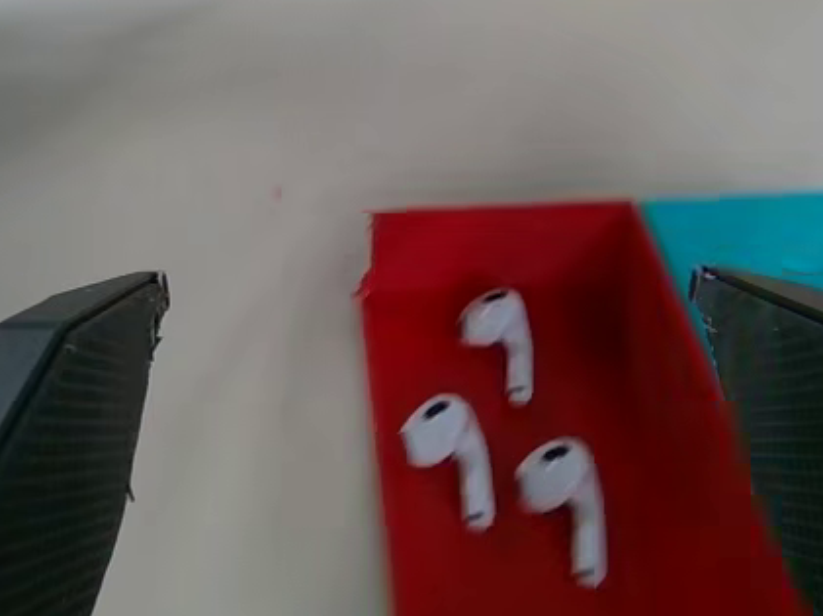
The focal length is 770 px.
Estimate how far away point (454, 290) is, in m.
0.217
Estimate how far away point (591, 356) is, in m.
0.207
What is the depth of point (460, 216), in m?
0.199
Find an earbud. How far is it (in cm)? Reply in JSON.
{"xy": [442, 429], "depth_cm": 17.7}
